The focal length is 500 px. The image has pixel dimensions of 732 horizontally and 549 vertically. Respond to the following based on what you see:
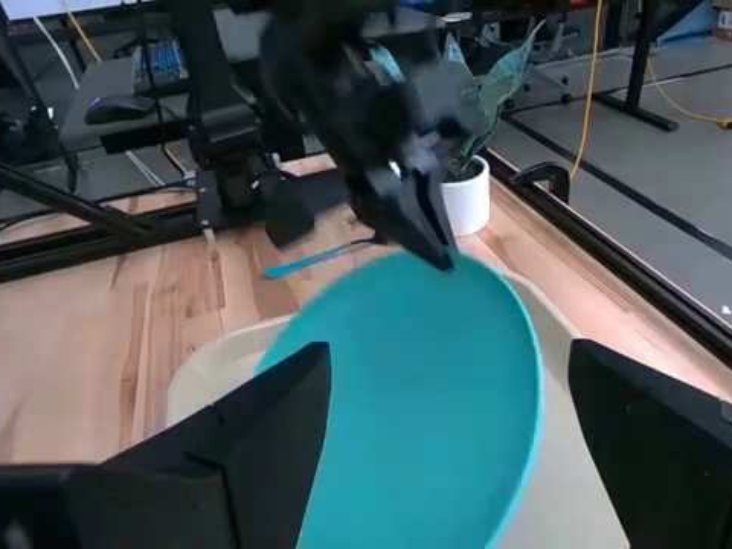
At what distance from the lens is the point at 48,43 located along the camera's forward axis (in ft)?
8.770

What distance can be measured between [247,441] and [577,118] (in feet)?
10.938

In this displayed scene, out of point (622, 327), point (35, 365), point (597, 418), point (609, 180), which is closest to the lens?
point (597, 418)

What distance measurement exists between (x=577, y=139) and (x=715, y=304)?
144.6 centimetres

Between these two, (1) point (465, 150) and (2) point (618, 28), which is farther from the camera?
(2) point (618, 28)

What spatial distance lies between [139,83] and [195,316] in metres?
0.681

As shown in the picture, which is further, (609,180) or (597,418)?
(609,180)

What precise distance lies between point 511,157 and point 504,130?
1.324 feet

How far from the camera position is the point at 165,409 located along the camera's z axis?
449 mm

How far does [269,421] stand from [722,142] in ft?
10.439

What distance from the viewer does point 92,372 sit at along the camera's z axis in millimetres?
501

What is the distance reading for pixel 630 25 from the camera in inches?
132.22

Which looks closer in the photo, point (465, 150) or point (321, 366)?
point (321, 366)

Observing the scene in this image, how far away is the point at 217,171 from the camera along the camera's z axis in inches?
26.54

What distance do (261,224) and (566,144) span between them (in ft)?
8.029

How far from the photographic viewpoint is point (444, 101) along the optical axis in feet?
1.118

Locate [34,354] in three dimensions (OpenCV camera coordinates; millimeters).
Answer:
(-337, 82, 534)

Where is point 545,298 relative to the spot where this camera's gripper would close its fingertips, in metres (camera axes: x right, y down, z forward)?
(0.152, 0.004, 0.356)

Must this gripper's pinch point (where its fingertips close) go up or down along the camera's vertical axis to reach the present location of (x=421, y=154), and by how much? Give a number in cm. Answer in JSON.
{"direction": "up", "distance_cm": 10.0}

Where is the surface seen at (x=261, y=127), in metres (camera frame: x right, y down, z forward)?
(-0.131, -0.188, 0.645)

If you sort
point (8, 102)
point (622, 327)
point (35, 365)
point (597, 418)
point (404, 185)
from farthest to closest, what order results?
point (8, 102) → point (35, 365) → point (622, 327) → point (404, 185) → point (597, 418)

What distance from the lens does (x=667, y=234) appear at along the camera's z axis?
1.910 meters

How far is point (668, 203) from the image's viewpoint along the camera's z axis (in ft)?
6.866

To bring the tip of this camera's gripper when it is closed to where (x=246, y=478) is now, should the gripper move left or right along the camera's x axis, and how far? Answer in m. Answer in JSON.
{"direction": "left", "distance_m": 0.036}

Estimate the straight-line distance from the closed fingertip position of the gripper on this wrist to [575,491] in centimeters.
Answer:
28.4

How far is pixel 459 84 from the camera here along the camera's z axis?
1.117 ft

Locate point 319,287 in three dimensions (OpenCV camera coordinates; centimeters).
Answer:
(-5.0, 1.5, 56.2)
